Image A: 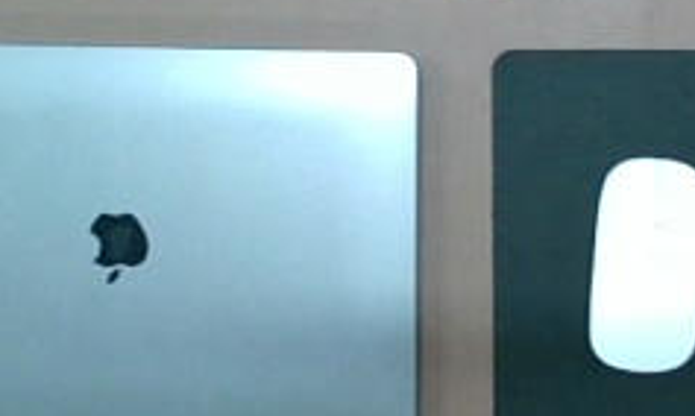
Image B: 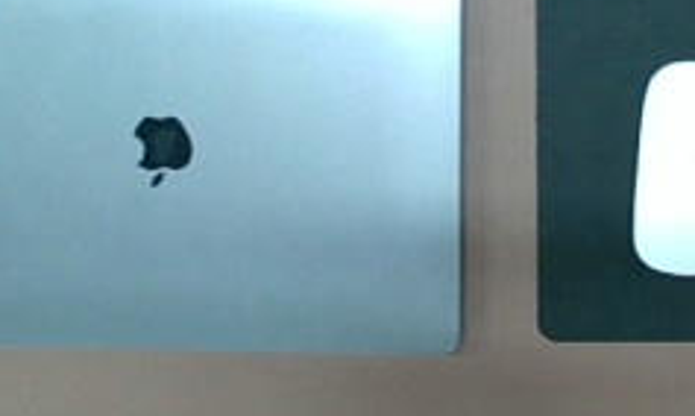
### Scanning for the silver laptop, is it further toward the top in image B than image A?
yes

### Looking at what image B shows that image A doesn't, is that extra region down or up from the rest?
down

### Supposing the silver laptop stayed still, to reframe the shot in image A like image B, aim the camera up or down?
down

